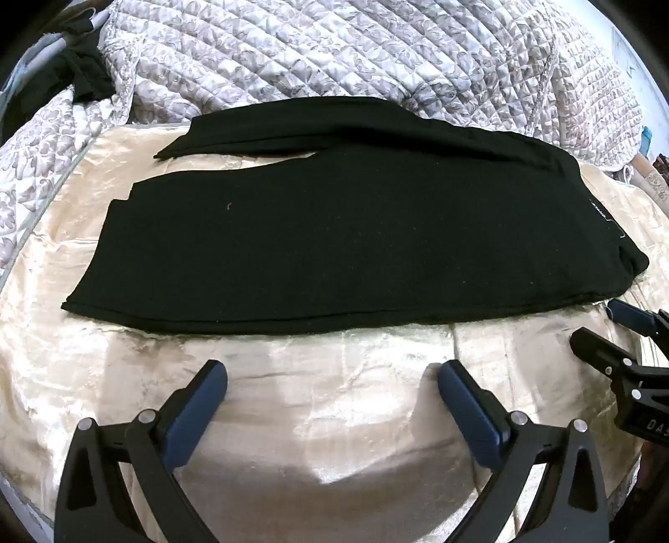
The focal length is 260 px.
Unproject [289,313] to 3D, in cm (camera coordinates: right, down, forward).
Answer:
(-1.9, 1.2, 11.9)

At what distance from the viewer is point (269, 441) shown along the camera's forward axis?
0.086 m

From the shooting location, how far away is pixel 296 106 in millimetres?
277

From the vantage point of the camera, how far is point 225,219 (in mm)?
166

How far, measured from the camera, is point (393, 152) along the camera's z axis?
21.5 centimetres

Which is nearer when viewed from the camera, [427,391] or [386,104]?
[427,391]

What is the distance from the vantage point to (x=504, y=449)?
0.169 ft

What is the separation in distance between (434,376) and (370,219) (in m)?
0.102

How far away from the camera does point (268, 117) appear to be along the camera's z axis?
0.251 meters

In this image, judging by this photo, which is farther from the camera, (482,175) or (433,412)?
(482,175)

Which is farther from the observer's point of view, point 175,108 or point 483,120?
point 483,120

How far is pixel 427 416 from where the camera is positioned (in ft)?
0.299

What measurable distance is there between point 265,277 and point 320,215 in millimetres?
58

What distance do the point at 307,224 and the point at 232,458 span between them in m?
0.136

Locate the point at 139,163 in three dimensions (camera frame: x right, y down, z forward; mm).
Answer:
(-223, -145, 212)

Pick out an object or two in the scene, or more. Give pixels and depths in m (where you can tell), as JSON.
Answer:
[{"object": "cream satin sheet", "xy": [317, 396], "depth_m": 0.098}, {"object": "quilted grey-and-white floral blanket", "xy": [334, 54]}]

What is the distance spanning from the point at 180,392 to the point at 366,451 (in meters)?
0.073

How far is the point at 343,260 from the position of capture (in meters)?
0.137
